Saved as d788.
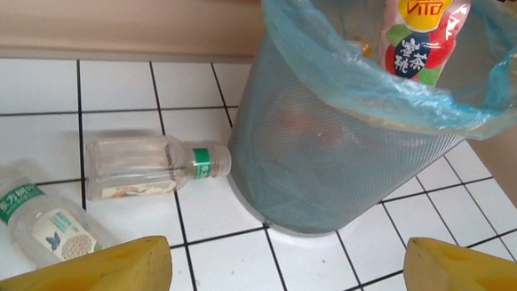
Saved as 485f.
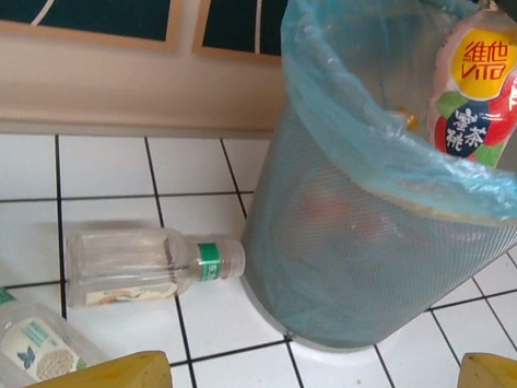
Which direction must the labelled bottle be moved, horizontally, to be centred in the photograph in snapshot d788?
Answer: left
